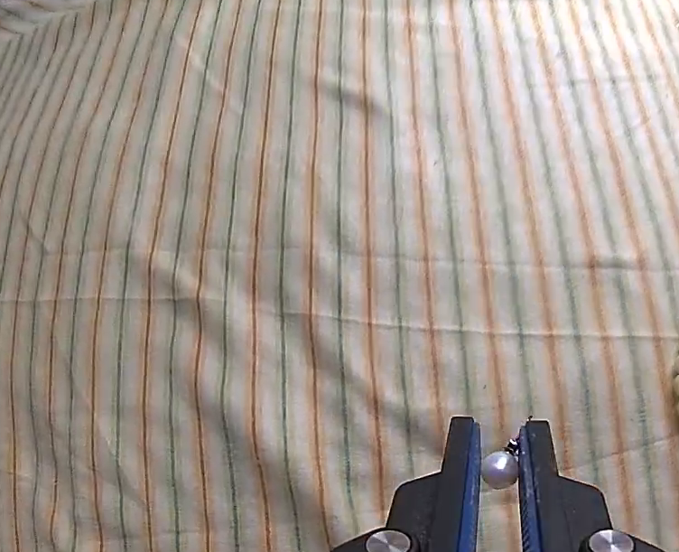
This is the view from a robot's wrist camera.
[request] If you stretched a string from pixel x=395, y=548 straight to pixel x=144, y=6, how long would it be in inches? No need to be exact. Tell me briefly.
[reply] The actual distance between pixel x=395, y=548 and pixel x=144, y=6 is close to 10 inches.
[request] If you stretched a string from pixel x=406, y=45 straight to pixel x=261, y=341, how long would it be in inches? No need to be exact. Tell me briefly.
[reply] The actual distance between pixel x=406, y=45 and pixel x=261, y=341 is close to 5 inches.
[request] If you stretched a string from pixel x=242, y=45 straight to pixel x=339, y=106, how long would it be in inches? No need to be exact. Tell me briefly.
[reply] The actual distance between pixel x=242, y=45 and pixel x=339, y=106 is close to 2 inches.
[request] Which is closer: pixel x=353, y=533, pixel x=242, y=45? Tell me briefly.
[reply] Of pixel x=353, y=533 and pixel x=242, y=45, the camera is closer to pixel x=353, y=533.
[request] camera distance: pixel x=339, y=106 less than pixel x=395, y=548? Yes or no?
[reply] no
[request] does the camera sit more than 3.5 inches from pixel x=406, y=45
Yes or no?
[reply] yes
